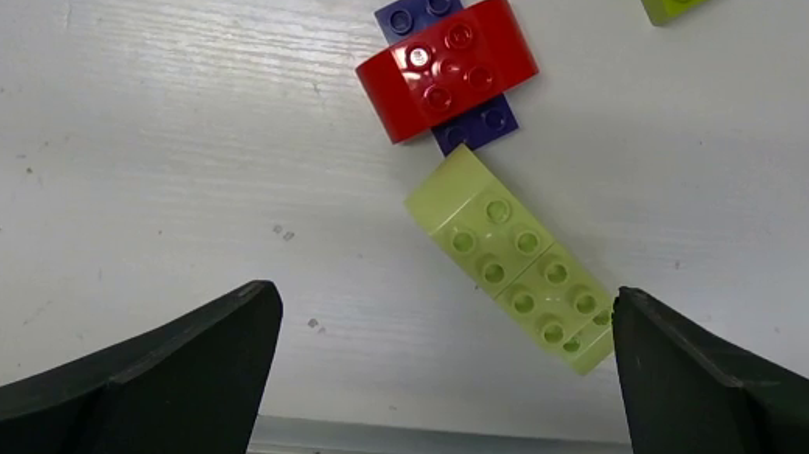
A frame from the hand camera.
Q1. A puck slides from the yellow-green studded plastic brick near (554, 299) horizontally toward the left border of the image. Will it go over the image's central vertical line?
A1. Yes.

Q2. From the camera's view, does putting your hand on the left side of the yellow-green studded plastic brick near (554, 299) and pushing move the yellow-green studded plastic brick near (554, 299) toward the dark purple-blue lego near (430, 3)?
A2. No.

